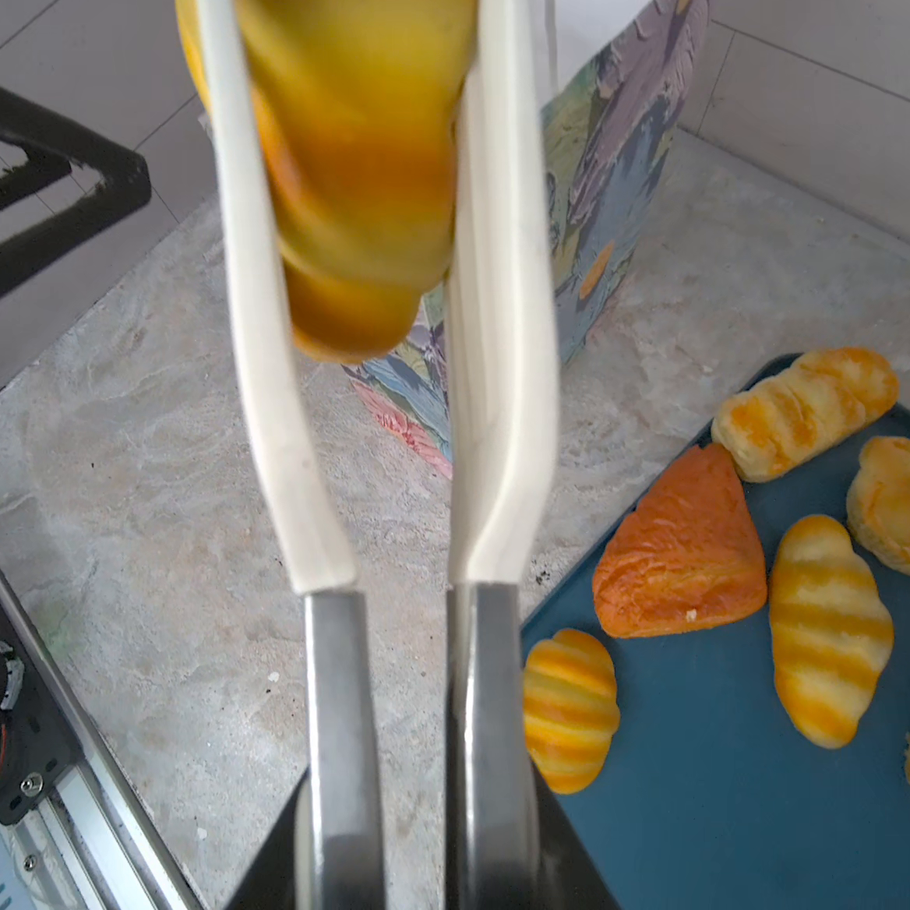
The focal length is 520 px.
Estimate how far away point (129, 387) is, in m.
0.518
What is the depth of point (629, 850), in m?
0.330
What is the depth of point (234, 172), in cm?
6.0
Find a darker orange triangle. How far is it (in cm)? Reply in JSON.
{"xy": [683, 549], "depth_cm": 33.8}
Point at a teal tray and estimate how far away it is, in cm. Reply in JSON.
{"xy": [742, 783], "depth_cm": 33.0}
